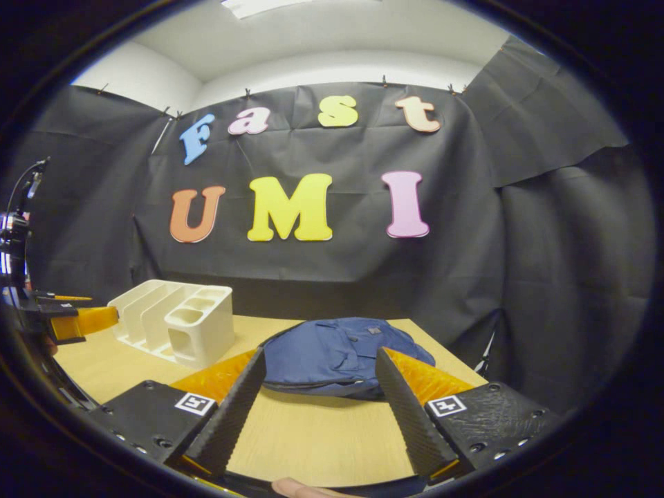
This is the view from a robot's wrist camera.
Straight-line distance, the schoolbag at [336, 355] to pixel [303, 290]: 18 in.
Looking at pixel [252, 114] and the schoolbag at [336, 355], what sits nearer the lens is the schoolbag at [336, 355].
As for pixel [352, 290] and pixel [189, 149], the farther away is pixel [189, 149].
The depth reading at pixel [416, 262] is 33 in.
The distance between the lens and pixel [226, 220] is 36 in.
